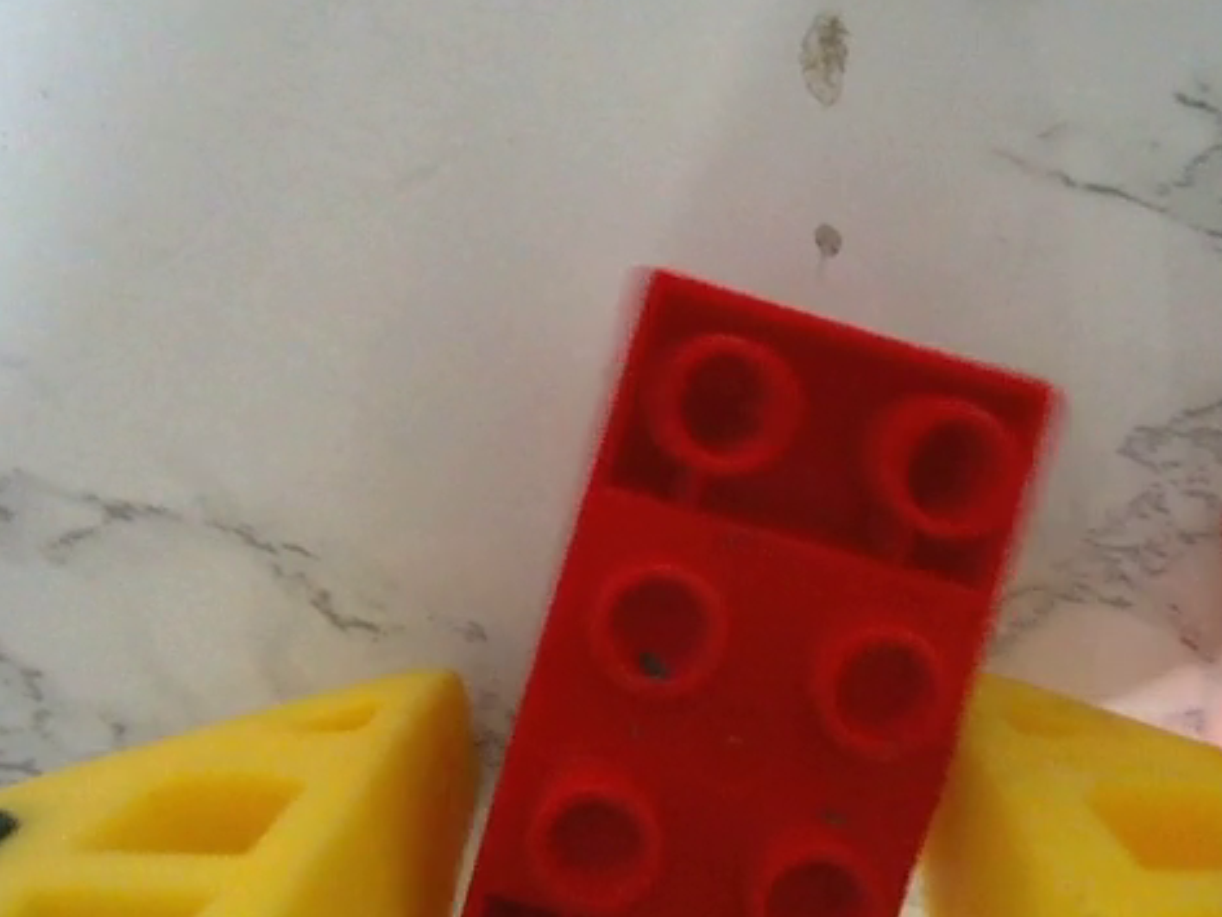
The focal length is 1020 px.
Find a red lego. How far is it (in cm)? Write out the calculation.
Position in the image: (759, 651)
Edge pixels: (539, 644), (946, 764)
Size in pixels = sqrt((946 - 539)**2 + (764 - 644)**2) = 424 px
Physical size ~ 3.0 cm
Depth = focal length * physical size / size in pixels = 1020 * 3.0 / 424 = 7.2 cm
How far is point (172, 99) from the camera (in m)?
0.09
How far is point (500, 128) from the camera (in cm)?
8.9
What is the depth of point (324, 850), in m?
0.06
